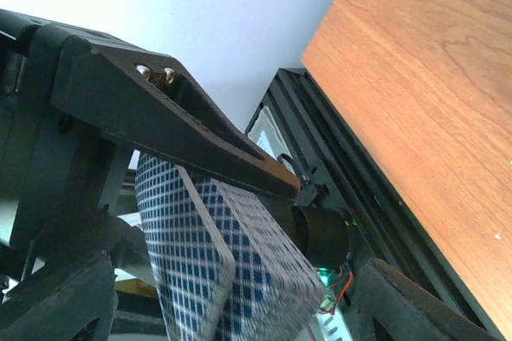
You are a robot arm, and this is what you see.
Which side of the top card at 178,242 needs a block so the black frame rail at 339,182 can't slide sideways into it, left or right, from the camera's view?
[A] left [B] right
B
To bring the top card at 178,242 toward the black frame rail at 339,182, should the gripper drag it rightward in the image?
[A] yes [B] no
A
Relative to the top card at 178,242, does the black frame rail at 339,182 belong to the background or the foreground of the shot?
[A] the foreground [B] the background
B
